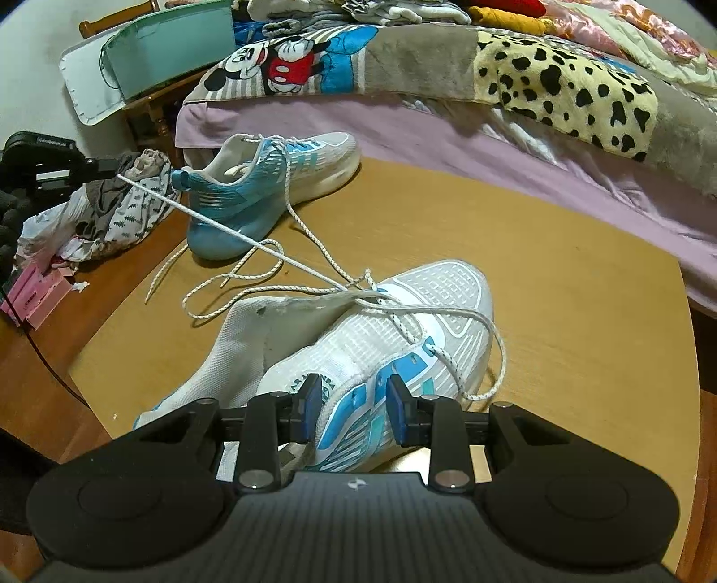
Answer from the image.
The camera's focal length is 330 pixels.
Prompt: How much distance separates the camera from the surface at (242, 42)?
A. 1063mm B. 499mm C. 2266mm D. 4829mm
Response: A

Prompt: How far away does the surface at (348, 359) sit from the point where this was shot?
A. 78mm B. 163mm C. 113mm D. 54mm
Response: B

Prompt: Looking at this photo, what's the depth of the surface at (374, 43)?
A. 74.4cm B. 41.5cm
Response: B

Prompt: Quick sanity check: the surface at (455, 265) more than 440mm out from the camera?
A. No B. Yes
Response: A

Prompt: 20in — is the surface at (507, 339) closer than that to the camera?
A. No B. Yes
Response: B

